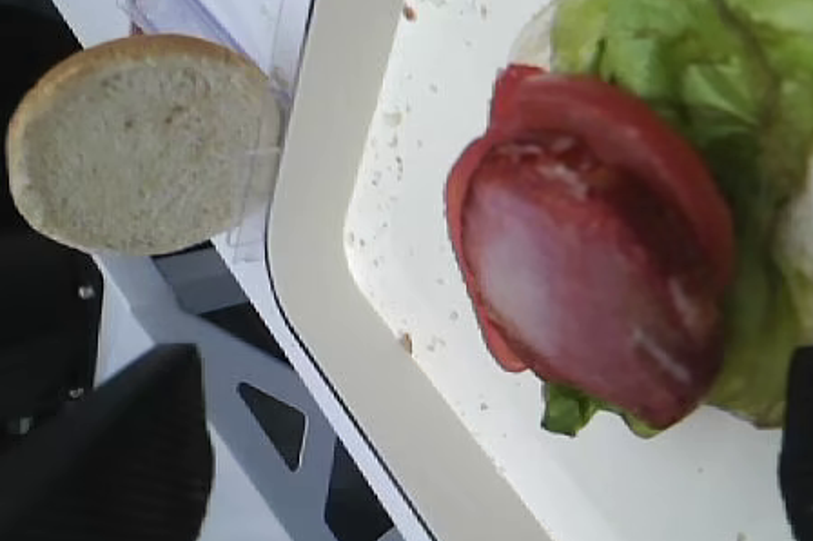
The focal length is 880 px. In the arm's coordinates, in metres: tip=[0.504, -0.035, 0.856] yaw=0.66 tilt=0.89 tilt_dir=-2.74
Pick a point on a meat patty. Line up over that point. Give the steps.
Meat patty: pixel (592, 280)
Going straight down, the gripper lands at: (627, 366)
Error right in the picture ≈ -0.006 m
Error up in the picture ≈ 0.014 m
Picture right, in the arm's axes = (cos(yaw), sin(yaw)) = (cos(0.66), sin(0.66)) = (0.790, 0.613)
Picture up, in the arm's axes = (-sin(yaw), cos(yaw)) = (-0.613, 0.790)
Move = error right × picture right + error up × picture up = -0.006 × (0.790, 0.613) + 0.014 × (-0.613, 0.790) = (-0.013, 0.007) m
New position = tip + move = (0.504, -0.035) + (-0.013, 0.007) = (0.491, -0.028) m
Length of the move = √((-0.013)² + 0.007²) = 0.015 m
Already lined up (within 0.02 m)? 0.015 < 0.02, so yes
